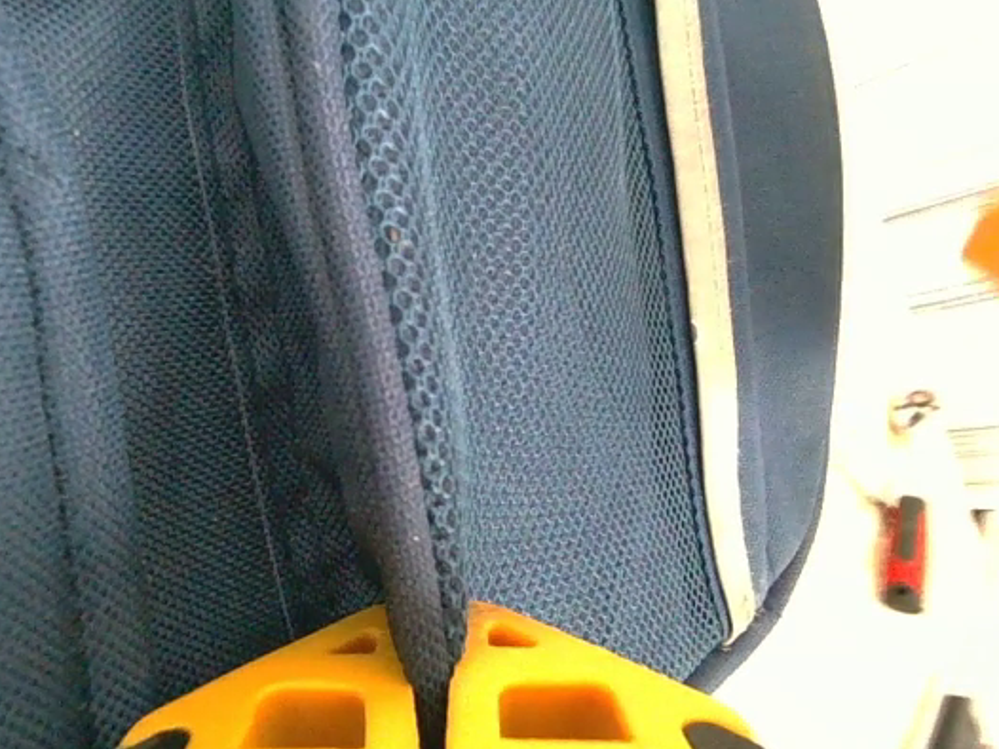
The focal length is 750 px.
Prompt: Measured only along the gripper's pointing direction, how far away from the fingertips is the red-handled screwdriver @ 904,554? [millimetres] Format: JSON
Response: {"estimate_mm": 258}

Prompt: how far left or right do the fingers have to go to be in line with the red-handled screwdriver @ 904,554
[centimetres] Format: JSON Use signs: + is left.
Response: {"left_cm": -26.0}

